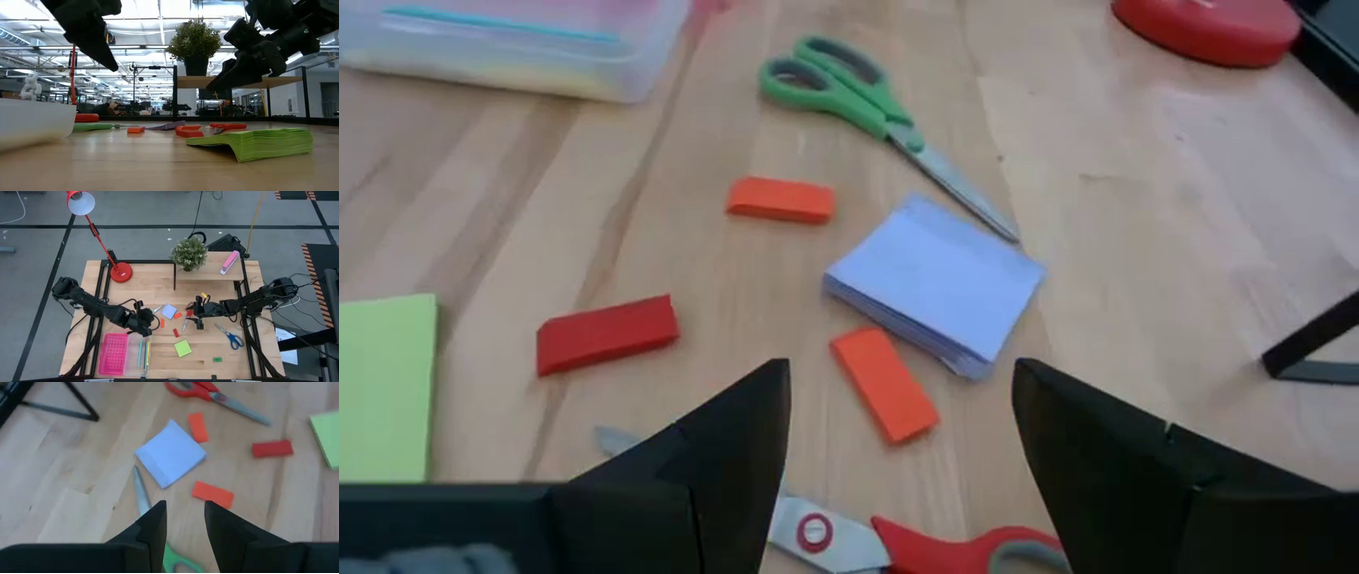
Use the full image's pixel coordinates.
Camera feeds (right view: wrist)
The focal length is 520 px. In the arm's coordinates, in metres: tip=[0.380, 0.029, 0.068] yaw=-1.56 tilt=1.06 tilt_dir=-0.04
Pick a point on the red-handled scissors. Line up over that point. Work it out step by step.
Red-handled scissors: at (887, 539)
Spot straight below the gripper: (858, 501)
Gap right in the picture ≈ 0.009 m
Gap up in the picture ≈ -0.013 m
Picture right, in the arm's axes = (cos(yaw), sin(yaw)) = (cos(-1.56), sin(-1.56)) = (0.011, -1.000)
Picture up, in the arm's axes = (-sin(yaw), cos(yaw)) = (1.000, 0.011)
Move = gap right × picture right + gap up × picture up = 0.009 × (0.011, -1.000) + (-0.013) × (1.000, 0.011) = (-0.013, -0.009) m
Target = tip + move = (0.380, 0.029) + (-0.013, -0.009) = (0.367, 0.020) m
Length of the move = √((-0.013)² + (-0.009)²) = 0.016 m
Lined up before moving (within 0.02 m)? 0.016 < 0.02, so yes
